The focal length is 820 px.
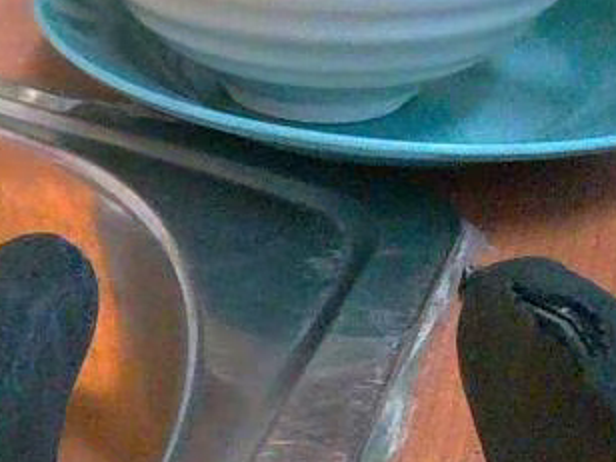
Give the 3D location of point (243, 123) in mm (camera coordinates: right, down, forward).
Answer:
(-16, -25, 192)

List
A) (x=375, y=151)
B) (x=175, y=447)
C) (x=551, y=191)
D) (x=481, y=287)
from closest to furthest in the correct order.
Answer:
1. (x=481, y=287)
2. (x=175, y=447)
3. (x=375, y=151)
4. (x=551, y=191)

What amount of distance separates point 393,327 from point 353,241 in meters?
0.031

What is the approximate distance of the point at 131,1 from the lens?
216 mm

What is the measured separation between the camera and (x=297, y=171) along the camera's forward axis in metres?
0.232

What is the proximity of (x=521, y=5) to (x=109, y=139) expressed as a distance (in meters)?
0.123

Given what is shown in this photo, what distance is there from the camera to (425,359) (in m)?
0.186

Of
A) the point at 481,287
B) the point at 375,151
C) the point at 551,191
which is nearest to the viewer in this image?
the point at 481,287

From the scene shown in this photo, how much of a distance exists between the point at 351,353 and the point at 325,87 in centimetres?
7.9

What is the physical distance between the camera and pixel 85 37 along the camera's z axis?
0.241 metres

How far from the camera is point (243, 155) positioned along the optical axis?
238mm

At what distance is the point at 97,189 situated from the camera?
0.233 meters

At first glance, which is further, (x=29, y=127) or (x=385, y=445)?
(x=29, y=127)

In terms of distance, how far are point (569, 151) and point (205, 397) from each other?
0.323 ft

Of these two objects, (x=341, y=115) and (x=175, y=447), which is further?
(x=341, y=115)

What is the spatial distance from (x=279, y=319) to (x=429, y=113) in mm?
105

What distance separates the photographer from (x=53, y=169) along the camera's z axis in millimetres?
242

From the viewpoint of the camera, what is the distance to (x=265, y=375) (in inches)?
6.75

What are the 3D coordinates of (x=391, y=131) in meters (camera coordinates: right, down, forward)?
(0.025, -0.030, 0.251)

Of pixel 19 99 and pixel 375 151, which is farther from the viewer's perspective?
pixel 19 99

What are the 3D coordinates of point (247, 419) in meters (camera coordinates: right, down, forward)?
(-0.012, 0.038, 0.161)

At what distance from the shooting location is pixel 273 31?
0.645ft

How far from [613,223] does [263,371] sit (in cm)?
11.5
